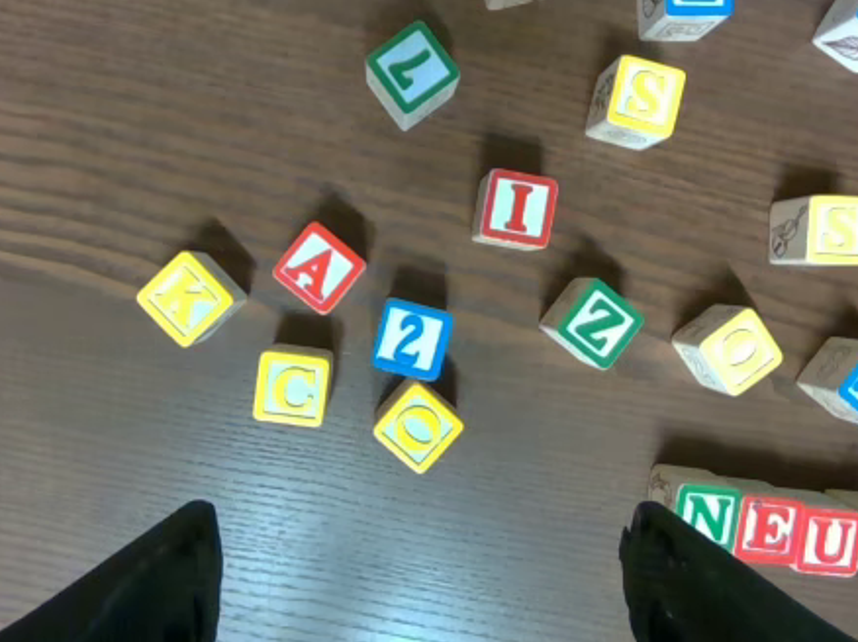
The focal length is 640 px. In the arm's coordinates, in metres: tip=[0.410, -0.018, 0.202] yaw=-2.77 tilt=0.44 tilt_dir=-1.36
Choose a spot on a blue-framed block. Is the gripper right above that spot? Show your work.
Blue-framed block: pixel (402, 365)
Spot straight below the gripper: (381, 373)
Offset right in the image ≈ 0.008 m
Offset up in the image ≈ 0.008 m
Image right, in the arm's axes = (cos(yaw), sin(yaw)) = (cos(-2.77), sin(-2.77)) = (-0.932, -0.363)
Image up, in the arm's axes = (-sin(yaw), cos(yaw)) = (0.363, -0.932)
Move = offset right * image right + offset up * image up = 0.008 * (-0.932, -0.363) + 0.008 * (0.363, -0.932) = (-0.005, -0.010) m
New position = tip + move = (0.410, -0.018) + (-0.005, -0.010) = (0.405, -0.028) m
Length of the move = sqrt((-0.005)^2 + (-0.010)^2) = 0.011 m
Lined up (within 0.02 m)? 0.011 < 0.02, so yes
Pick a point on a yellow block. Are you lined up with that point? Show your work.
Yellow block: pixel (420, 427)
Spot straight below the gripper: (381, 373)
Offset right in the image ≈ 0.017 m
Offset up in the image ≈ -0.020 m
Image right, in the arm's axes = (cos(yaw), sin(yaw)) = (cos(-2.77), sin(-2.77)) = (-0.932, -0.363)
Image up, in the arm's axes = (-sin(yaw), cos(yaw)) = (0.363, -0.932)
Move = offset right * image right + offset up * image up = 0.017 * (-0.932, -0.363) + (-0.020) * (0.363, -0.932) = (-0.023, 0.012) m
New position = tip + move = (0.410, -0.018) + (-0.023, 0.012) = (0.387, -0.006) m
Length of the move = sqrt((-0.023)^2 + 0.012^2) = 0.026 m
Lined up (within 0.02 m)? 0.026 >= 0.02, so no
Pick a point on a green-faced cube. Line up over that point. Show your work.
Green-faced cube: pixel (410, 69)
Spot straight below the gripper: (381, 373)
Offset right in the image ≈ 0.010 m
Offset up in the image ≈ 0.132 m
Image right, in the arm's axes = (cos(yaw), sin(yaw)) = (cos(-2.77), sin(-2.77)) = (-0.932, -0.363)
Image up, in the arm's axes = (-sin(yaw), cos(yaw)) = (0.363, -0.932)
Move = offset right * image right + offset up * image up = 0.010 * (-0.932, -0.363) + 0.132 * (0.363, -0.932) = (0.039, -0.127) m
New position = tip + move = (0.410, -0.018) + (0.039, -0.127) = (0.449, -0.145) m
Length of the move = sqrt(0.039^2 + (-0.127)^2) = 0.133 m
Lined up before the move (within 0.02 m)? 0.133 >= 0.02, so no
